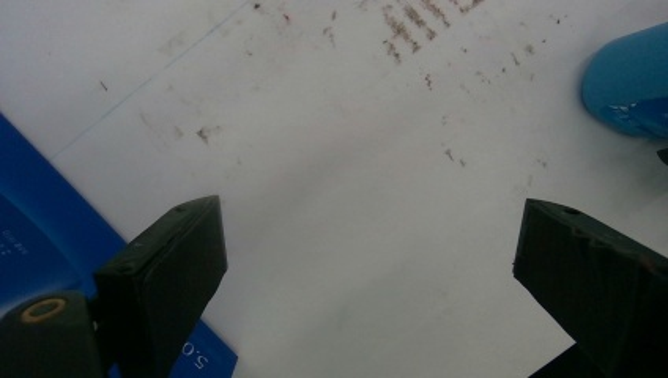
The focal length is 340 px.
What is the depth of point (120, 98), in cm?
18.7
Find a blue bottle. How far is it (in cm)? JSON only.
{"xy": [624, 82], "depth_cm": 17.4}
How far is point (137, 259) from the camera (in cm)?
6.4
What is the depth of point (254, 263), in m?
0.205
